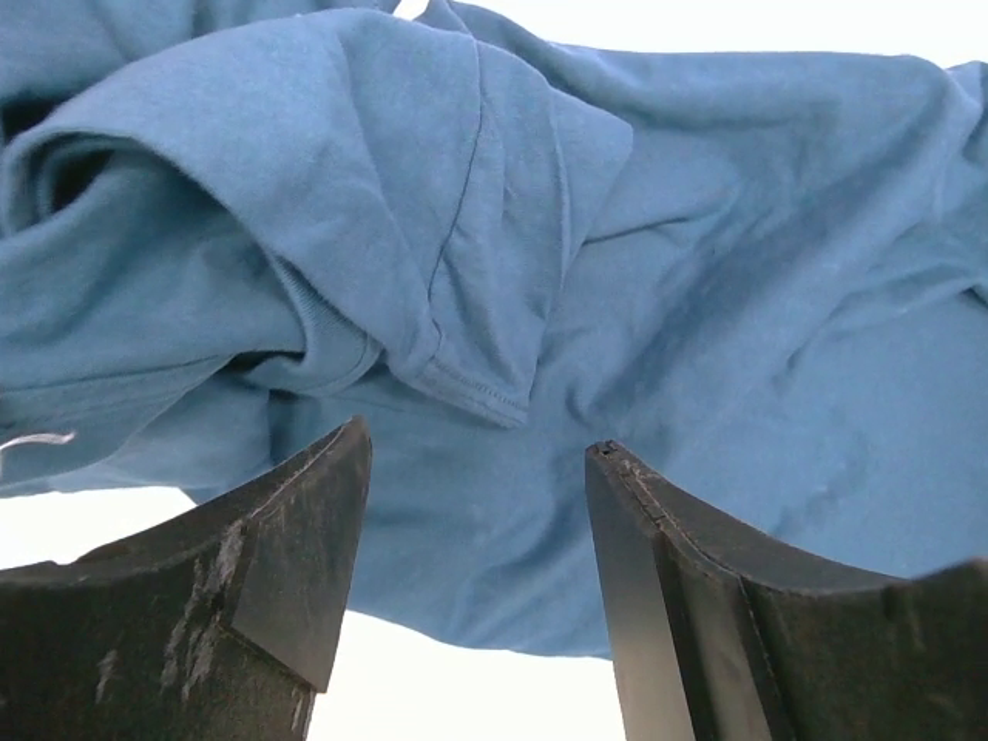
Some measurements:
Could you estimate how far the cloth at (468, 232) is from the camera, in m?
0.201 m

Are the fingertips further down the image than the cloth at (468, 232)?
yes

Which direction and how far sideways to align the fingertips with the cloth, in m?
0.003 m to the left

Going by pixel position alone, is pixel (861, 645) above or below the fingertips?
below

